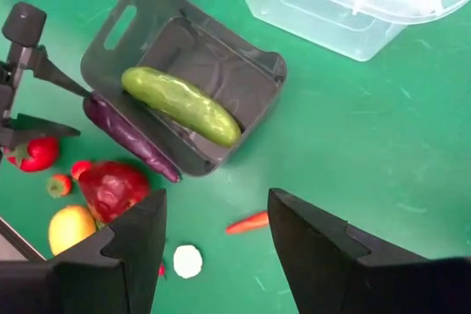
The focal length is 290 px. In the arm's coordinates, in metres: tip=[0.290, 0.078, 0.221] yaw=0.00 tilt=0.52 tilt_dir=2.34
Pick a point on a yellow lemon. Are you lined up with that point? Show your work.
Yellow lemon: pixel (71, 223)
Going straight down, the gripper lands at: (283, 174)
Offset right in the picture: about -0.251 m
Offset up in the picture: about -0.065 m
Picture right, in the arm's axes = (cos(yaw), sin(yaw)) = (cos(0.00), sin(0.00)) = (1.000, 0.000)
Picture up, in the arm's axes = (-sin(yaw), cos(yaw)) = (0.000, 1.000)
Move = offset right * picture right + offset up * picture up = -0.251 * (1.000, 0.000) + (-0.065) * (0.000, 1.000) = (-0.251, -0.065) m
Goal = tip + move = (0.290, 0.078) + (-0.251, -0.065) = (0.039, 0.013) m
Distance to move = sqrt((-0.251)^2 + (-0.065)^2) = 0.259 m
Lined up (within 0.02 m)? 0.259 >= 0.02, so no
